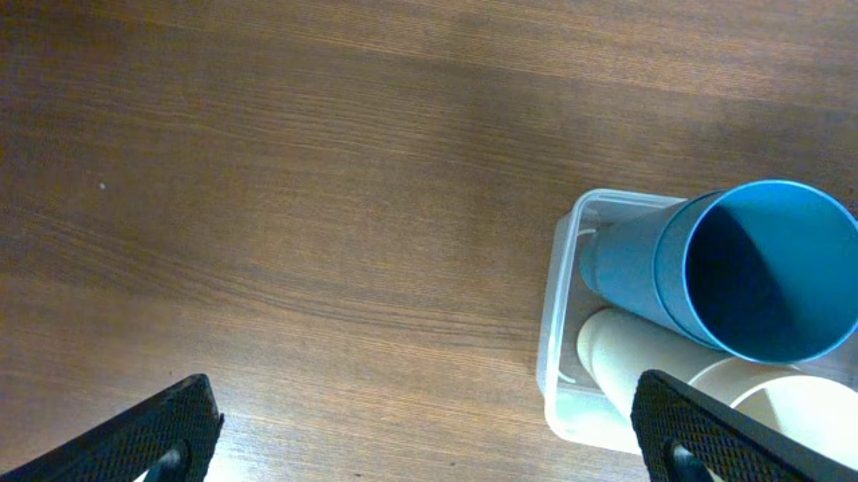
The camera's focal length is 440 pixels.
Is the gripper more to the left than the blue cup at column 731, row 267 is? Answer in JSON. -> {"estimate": true}
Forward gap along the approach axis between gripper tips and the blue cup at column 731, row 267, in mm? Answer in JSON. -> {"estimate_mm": 184}
